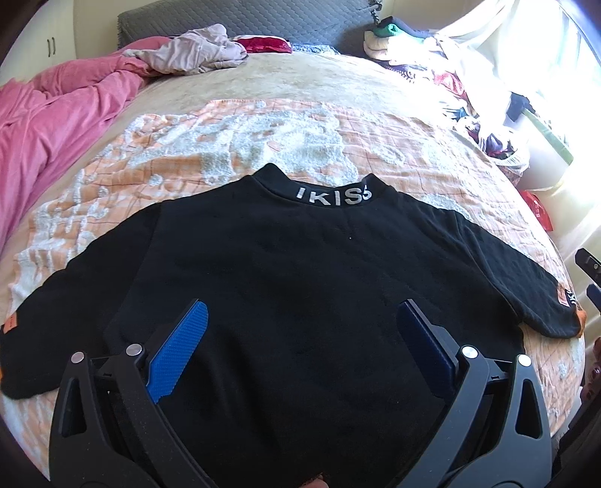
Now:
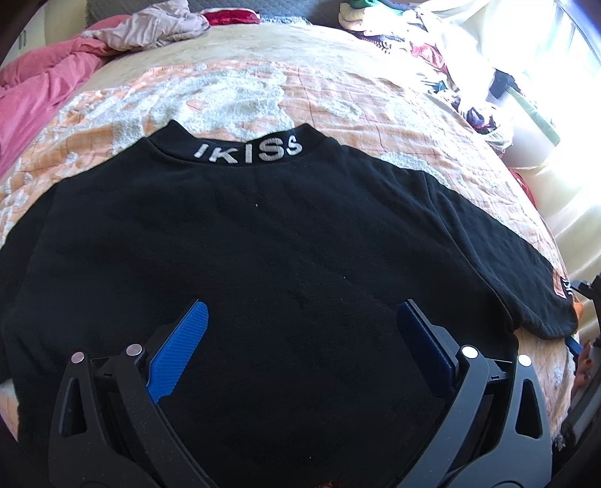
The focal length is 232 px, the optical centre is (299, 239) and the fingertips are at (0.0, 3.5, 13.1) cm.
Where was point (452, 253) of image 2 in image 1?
[475, 271]
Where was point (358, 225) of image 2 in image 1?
[414, 252]
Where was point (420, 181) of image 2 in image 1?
[452, 219]
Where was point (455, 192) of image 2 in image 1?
[476, 225]
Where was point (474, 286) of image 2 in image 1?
[490, 294]
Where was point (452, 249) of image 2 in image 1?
[475, 268]
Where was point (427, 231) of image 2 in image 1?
[458, 256]
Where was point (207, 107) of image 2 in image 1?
[284, 149]
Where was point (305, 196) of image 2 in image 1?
[380, 231]
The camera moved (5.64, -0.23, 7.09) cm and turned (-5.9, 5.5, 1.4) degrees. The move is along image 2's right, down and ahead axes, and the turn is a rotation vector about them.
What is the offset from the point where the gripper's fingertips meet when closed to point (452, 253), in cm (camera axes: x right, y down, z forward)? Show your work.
In image 1: (475, 271)
Lens distortion: too large to triangulate
Depth ≈ 15.3 cm
Right of the camera ≈ 12.0 cm
Down from the camera ≈ 1.1 cm
From the fingertips = (right, down, depth) - fingertips = (12.0, 1.1, 15.3) - (0.0, 3.5, 13.1) = (12.0, -2.4, 2.2) cm
If I closed now, would that point be between the fingertips? no
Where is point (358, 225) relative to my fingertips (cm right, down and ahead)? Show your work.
In image 1: (414, 252)
Lens distortion: too large to triangulate
Depth ≈ 15.9 cm
Right of the camera = (x - centre x) * depth / focal length = (358 - 299) * 15.9 / 232 = 4.0 cm
Down from the camera = (y - centre y) * depth / focal length = (225 - 239) * 15.9 / 232 = -1.0 cm
From the fingertips = (right, down, depth) - fingertips = (4.0, -1.0, 15.9) - (0.0, 3.5, 13.1) = (4.0, -4.5, 2.8) cm
If I closed now, would that point be between the fingertips? no
